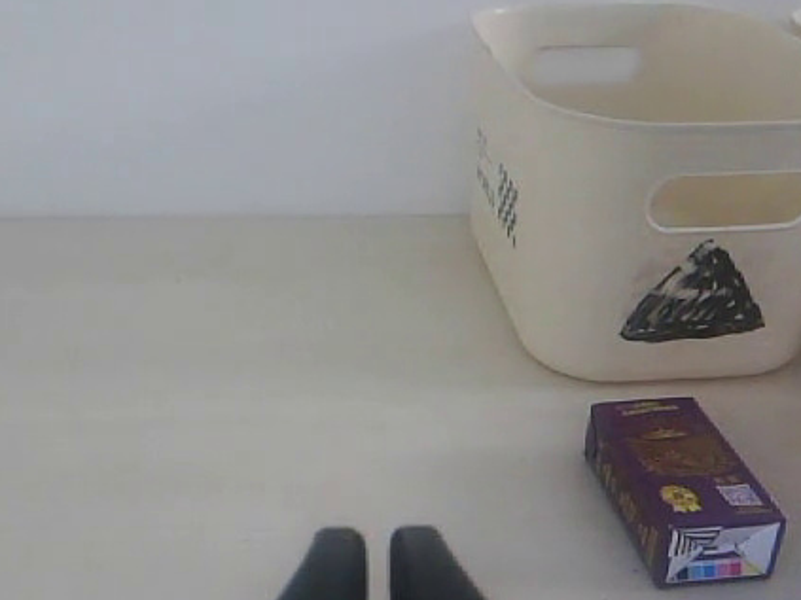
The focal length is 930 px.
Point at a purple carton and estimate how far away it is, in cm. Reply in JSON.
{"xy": [703, 523], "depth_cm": 35.3}
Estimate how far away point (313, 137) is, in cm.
64.1
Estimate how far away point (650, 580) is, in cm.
37.6
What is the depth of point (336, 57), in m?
0.611
